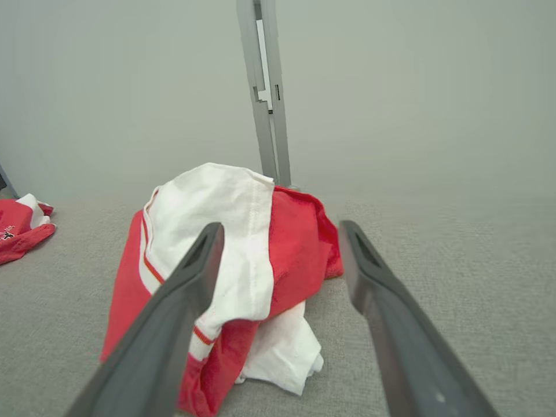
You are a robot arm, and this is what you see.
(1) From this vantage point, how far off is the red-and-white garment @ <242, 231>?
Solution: Approximately 0.225 m.
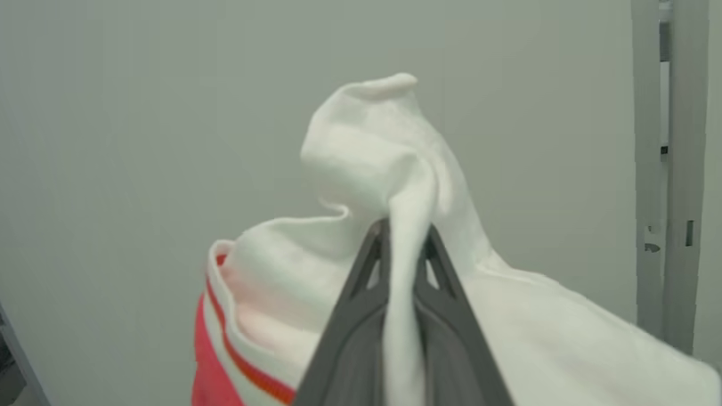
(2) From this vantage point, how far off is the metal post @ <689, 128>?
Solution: Approximately 0.478 m.
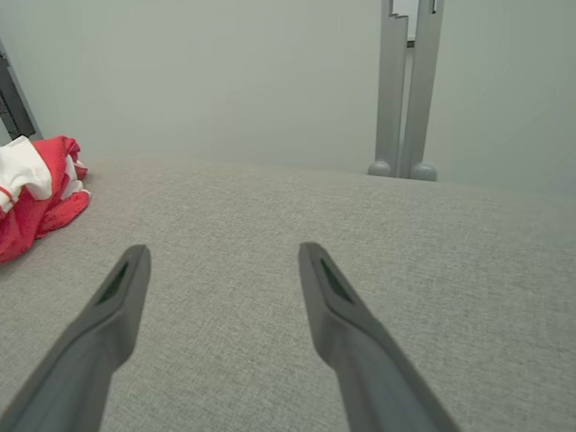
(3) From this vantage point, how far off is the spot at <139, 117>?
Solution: Approximately 0.825 m.
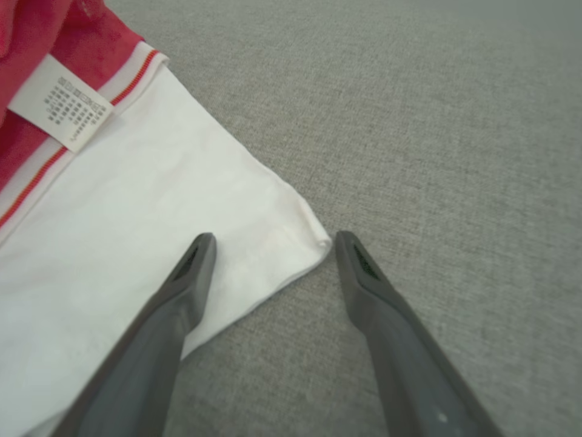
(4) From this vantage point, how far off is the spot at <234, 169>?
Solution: Approximately 0.118 m.
